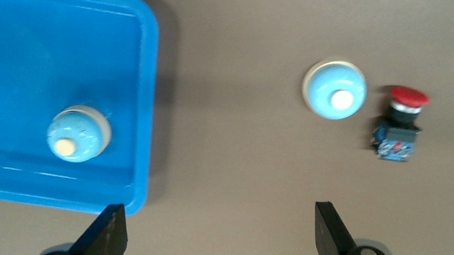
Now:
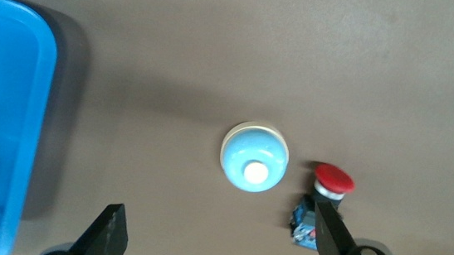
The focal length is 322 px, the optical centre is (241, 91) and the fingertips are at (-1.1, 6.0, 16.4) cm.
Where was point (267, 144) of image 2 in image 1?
[346, 75]
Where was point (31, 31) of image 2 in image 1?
[136, 12]
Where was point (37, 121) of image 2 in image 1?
[150, 90]
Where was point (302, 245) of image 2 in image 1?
[387, 159]
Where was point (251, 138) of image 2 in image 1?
[332, 72]
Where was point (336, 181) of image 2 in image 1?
[412, 98]
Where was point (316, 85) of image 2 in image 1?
[381, 16]
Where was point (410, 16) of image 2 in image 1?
out of view
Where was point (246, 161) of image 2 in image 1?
[330, 92]
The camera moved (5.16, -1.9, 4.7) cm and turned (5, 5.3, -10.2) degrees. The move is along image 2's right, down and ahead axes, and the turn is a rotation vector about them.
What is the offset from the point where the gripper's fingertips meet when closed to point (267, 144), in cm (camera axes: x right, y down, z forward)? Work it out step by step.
Match in image 1: (346, 75)
Lens distortion: small
Corrected for the turn = (346, 75) rotated by (-5, -5.3, 10.2) degrees = (313, 119)
Parallax in x = 313 - 267 = 46 px
Pixels from centre = 313 - 241 = 72 px
Depth = (focal length * move right - pixels from centre * move ahead) / parallax = (322 * 5.16 - 72 * 4.7) / 46 = (1661.52 - 338.4) / 46 = 1323.12 / 46 = 28.8 cm
Right of the camera = (x - centre x) * depth / focal length = (267 - 241) * 28.8 / 322 = 2.3 cm
Down from the camera = (y - centre y) * depth / focal length = (144 - 91) * 28.8 / 322 = 4.7 cm
Offset = (right, down, depth) - fingertips = (2.3, 4.7, 28.8) - (-1.1, 6.0, 16.4) = (3.4, -1.3, 12.4) cm
Would the fingertips close on that exact spot? no
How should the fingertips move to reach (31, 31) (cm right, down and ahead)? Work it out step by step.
Match in image 1: (136, 12)
Lens distortion: small
Corrected for the turn = (136, 12) rotated by (-5, -5.3, 10.2) degrees = (118, 19)
Parallax in x = 118 - 31 = 87 px
Pixels from centre = 118 - 241 = -123 px
Depth = (focal length * move right - pixels from centre * move ahead) / parallax = (322 * 5.16 - (-123) * 4.7) / 87 = (1661.52 - (-578.1)) / 87 = 2239.62 / 87 = 25.7 cm
Right of the camera: about -16.9 cm
Down from the camera: about -4.9 cm
Offset = (right, down, depth) - fingertips = (-16.9, -4.9, 25.7) - (-1.1, 6.0, 16.4) = (-15.8, -10.9, 9.3) cm
Would the fingertips close on that exact spot? no
